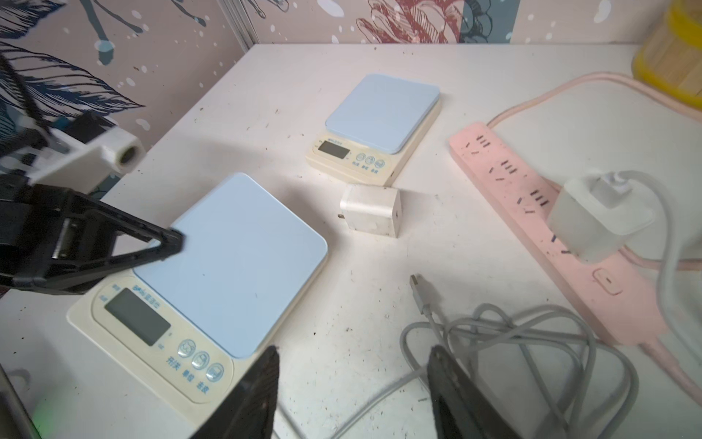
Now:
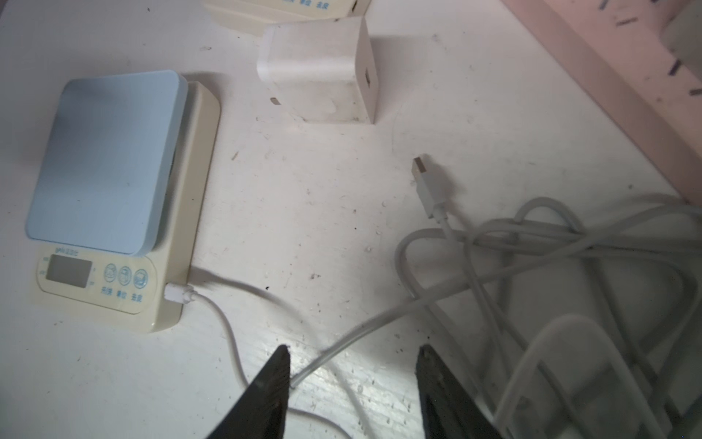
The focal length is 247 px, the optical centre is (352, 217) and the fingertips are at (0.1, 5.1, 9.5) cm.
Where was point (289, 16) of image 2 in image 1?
[356, 173]
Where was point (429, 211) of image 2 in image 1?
[420, 309]
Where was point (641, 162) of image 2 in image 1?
[551, 284]
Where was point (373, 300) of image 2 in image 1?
[387, 352]
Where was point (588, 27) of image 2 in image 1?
[512, 211]
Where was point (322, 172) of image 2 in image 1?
[362, 261]
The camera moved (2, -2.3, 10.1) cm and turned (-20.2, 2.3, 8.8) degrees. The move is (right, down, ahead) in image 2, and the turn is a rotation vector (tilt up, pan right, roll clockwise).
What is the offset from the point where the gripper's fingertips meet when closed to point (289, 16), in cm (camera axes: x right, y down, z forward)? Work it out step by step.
Same point in image 1: (356, 173)
Lens distortion: small, but non-square pixels can throw off triangulation
Estimated depth ≈ 17.8 cm
Right of the camera ≈ -4.6 cm
Down from the camera ≈ -13.5 cm
From the fingertips = (right, down, depth) − fingertips = (-4.6, -13.5, 17.8) − (0.1, 5.1, 9.5) = (-4.7, -18.6, 8.3) cm
Between the fingers? no
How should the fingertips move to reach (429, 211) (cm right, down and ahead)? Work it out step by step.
Same point in image 1: (420, 309)
Lens distortion: small, but non-square pixels can throw off triangulation
Estimated depth ≈ 14.2 cm
Right of the camera = (x − centre x) × depth / focal length = (429 − 352) × 14.2 / 247 = 4.4 cm
Down from the camera = (y − centre y) × depth / focal length = (211 − 217) × 14.2 / 247 = -0.3 cm
From the fingertips = (right, down, depth) − fingertips = (4.4, -0.3, 14.2) − (0.1, 5.1, 9.5) = (4.3, -5.4, 4.7) cm
Between the fingers? no
